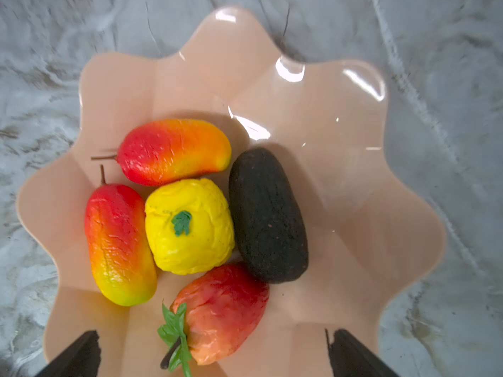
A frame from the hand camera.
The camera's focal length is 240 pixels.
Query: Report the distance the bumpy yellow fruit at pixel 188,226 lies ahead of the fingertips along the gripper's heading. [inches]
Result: approx. 2.5 in
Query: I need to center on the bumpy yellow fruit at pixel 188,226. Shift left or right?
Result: left
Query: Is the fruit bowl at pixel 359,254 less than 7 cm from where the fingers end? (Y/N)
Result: N
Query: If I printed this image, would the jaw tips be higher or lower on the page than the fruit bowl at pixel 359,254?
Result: lower
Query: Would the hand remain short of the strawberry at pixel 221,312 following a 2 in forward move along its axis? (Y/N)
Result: N
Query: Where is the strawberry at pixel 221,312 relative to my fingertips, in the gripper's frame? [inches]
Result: right: 0.1 in / down: 1.2 in / forward: 1.6 in
